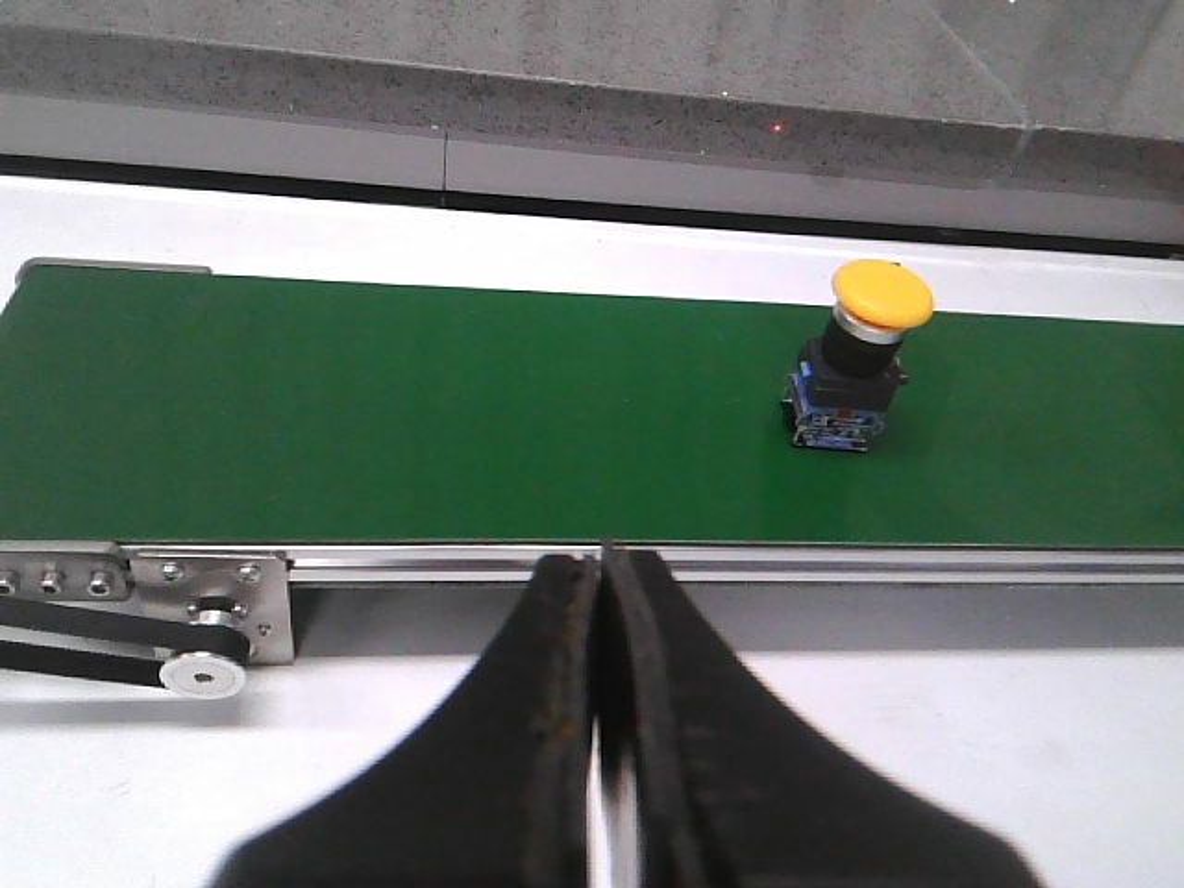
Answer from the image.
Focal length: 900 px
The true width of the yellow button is 35 millimeters.
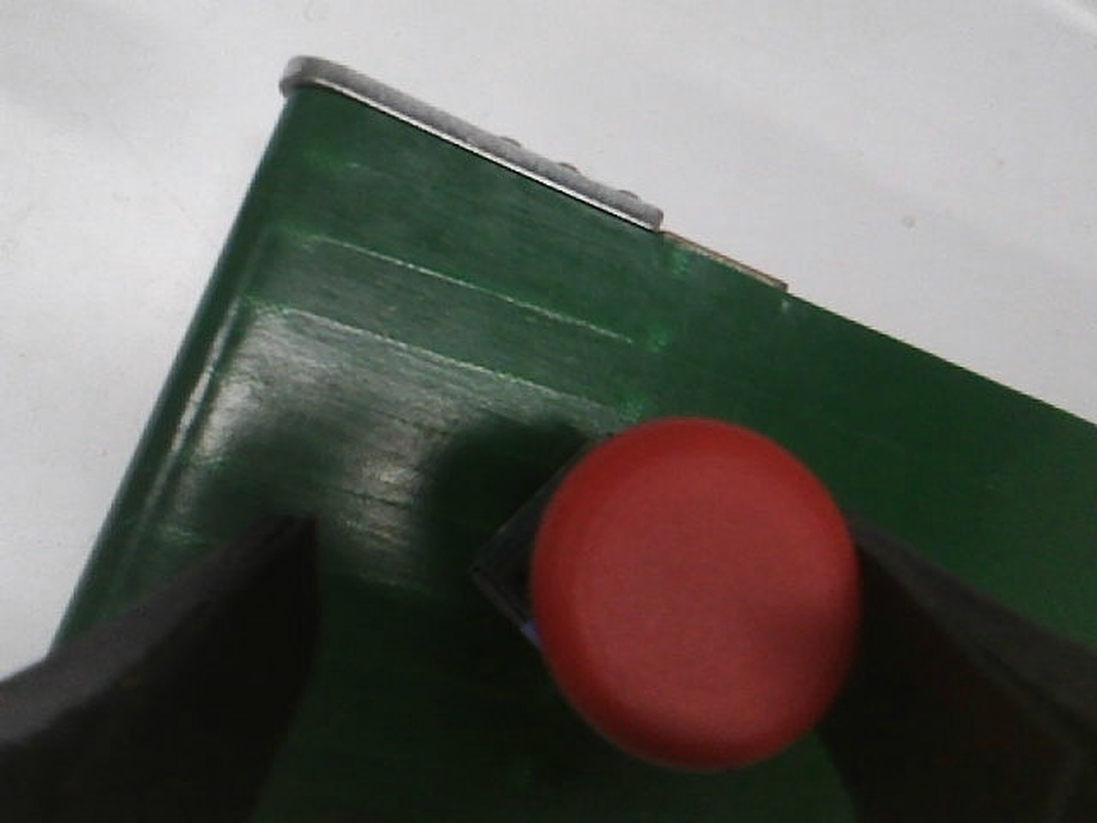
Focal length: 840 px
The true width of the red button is 39 millimeters.
